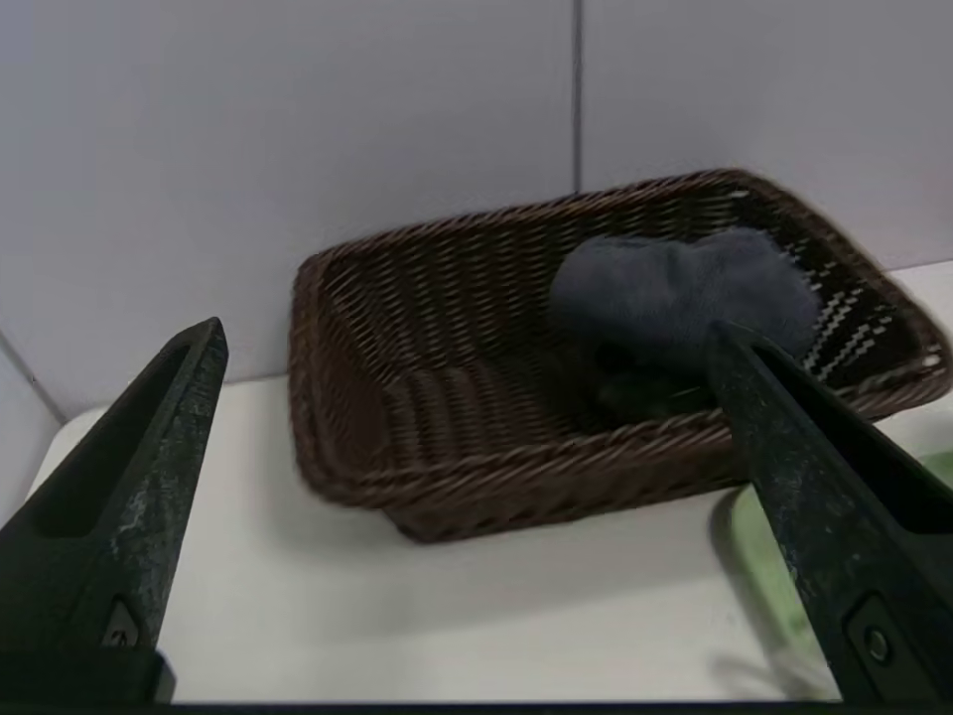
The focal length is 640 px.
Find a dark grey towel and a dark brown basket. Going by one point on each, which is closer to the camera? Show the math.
Dark grey towel: pixel (645, 291), depth ~ 31.5 cm
Dark brown basket: pixel (456, 435), depth ~ 39.5 cm
Depths: 31.5 < 39.5
Closer: dark grey towel
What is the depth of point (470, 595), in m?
0.33
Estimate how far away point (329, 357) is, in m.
0.35
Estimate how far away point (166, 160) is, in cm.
37.3
